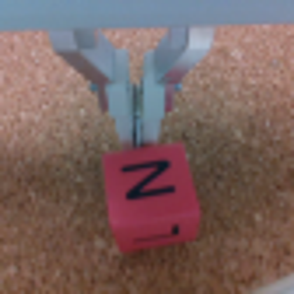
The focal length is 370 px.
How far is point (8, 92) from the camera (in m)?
0.221
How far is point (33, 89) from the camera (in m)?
0.222
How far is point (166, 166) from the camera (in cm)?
15.2
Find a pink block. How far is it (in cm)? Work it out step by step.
Location: (152, 201)
Edge pixels: (110, 204), (193, 190)
Apparent size = √((193 - 110)² + (204 - 190)²) = 84 px
True size ≈ 3.3 cm
Depth = focal length · true size / apparent size = 370 · 3.3 / 84 = 14.5 cm
